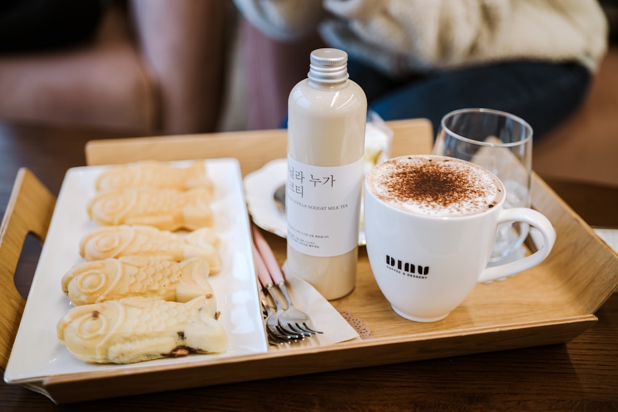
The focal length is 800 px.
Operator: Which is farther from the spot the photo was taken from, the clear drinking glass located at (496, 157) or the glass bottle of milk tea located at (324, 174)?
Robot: clear drinking glass
